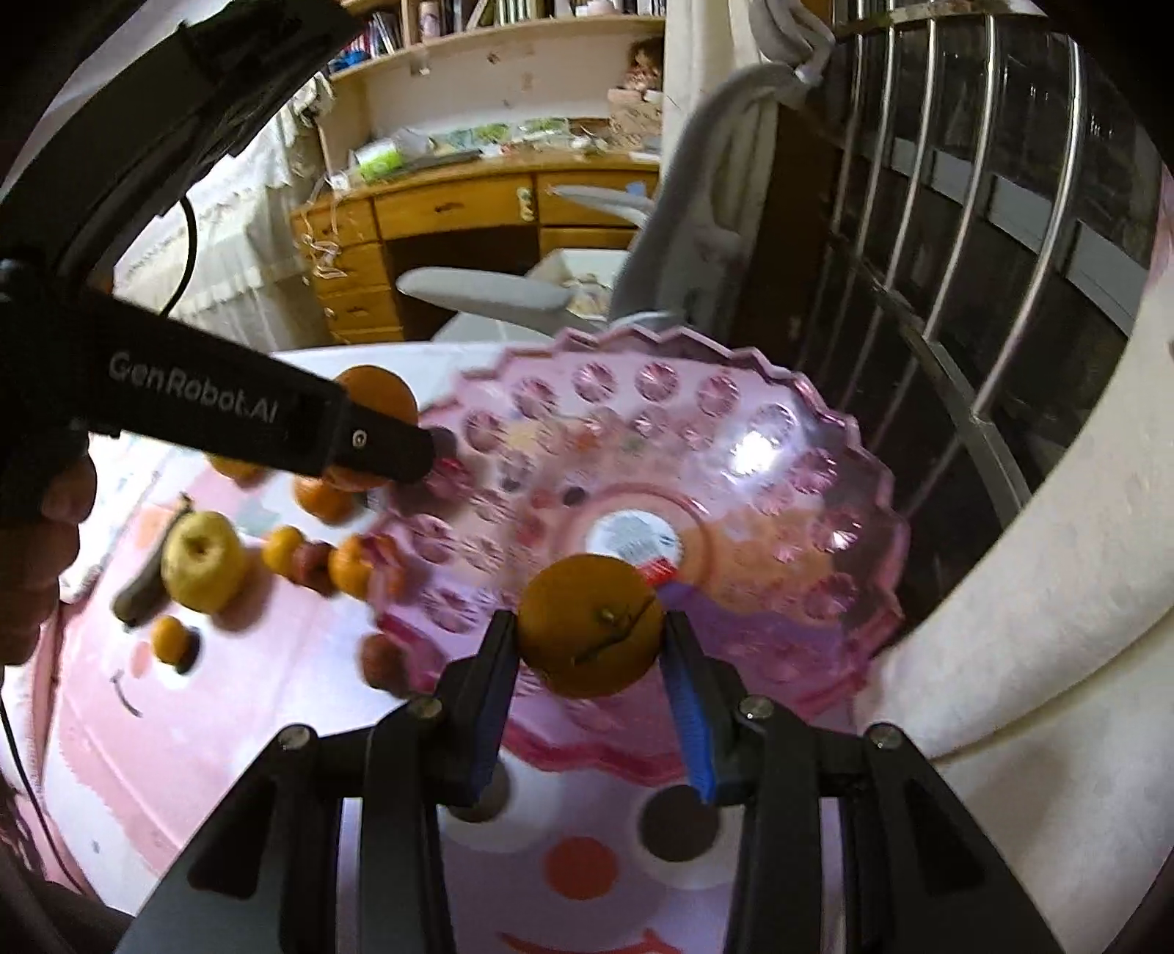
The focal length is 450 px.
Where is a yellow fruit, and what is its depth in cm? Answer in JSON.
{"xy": [588, 614], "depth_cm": 11.2}
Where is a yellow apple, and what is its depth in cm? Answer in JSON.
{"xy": [205, 561], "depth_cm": 21.7}
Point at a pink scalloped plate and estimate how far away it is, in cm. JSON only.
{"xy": [687, 459], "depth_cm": 29.6}
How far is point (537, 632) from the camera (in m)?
0.111
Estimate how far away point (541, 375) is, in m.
0.293
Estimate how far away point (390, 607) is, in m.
0.171
